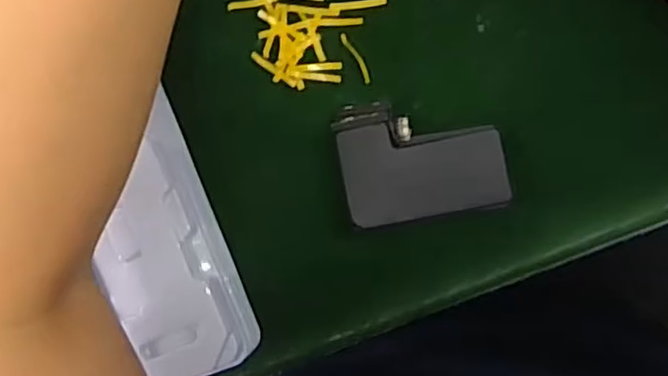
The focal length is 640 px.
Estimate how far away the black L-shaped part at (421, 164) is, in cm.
32.4
